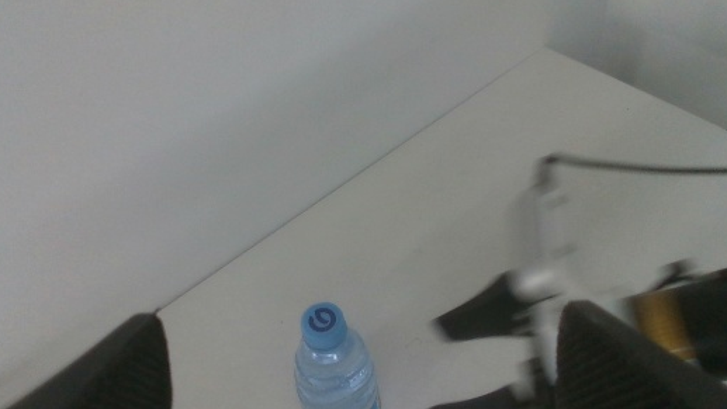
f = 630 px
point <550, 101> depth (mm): 826
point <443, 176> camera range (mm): 763
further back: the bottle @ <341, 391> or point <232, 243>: point <232, 243>
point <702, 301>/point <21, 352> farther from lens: point <21, 352>
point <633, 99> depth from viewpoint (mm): 811
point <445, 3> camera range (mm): 714
